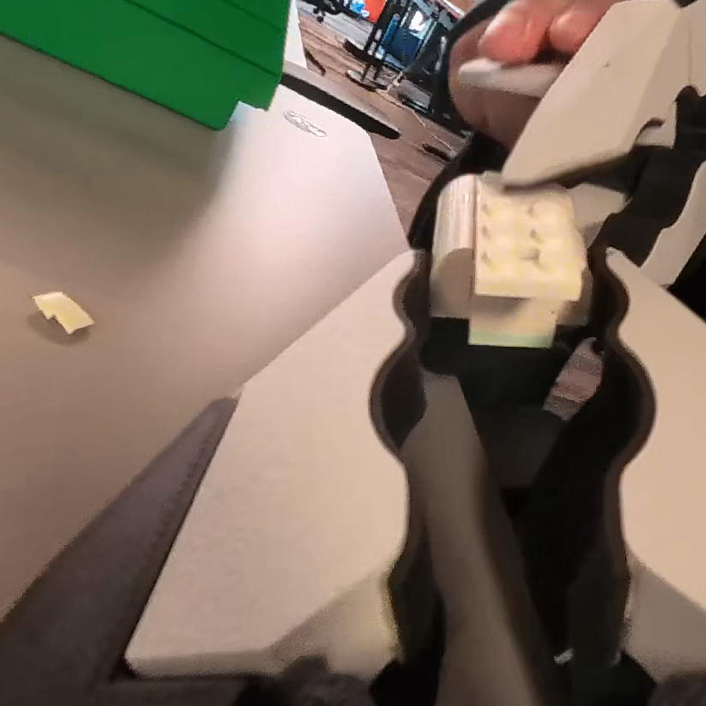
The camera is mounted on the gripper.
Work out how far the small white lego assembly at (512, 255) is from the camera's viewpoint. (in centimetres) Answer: 12 centimetres
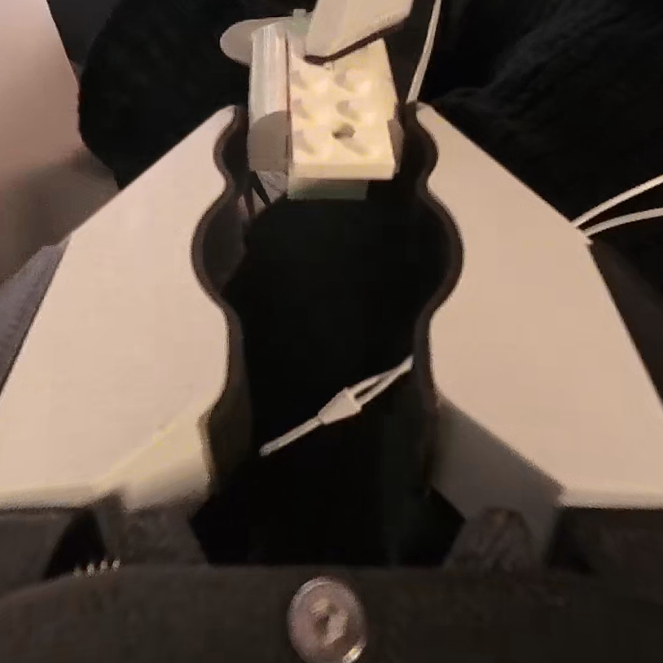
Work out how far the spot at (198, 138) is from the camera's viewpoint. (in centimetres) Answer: 11 centimetres
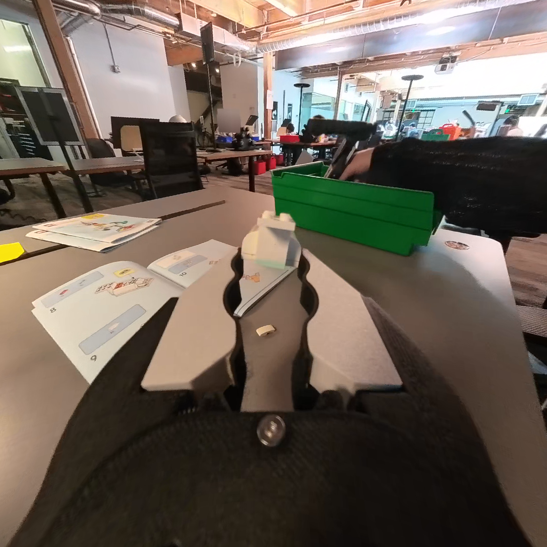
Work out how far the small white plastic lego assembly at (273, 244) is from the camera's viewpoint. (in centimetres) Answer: 12 centimetres
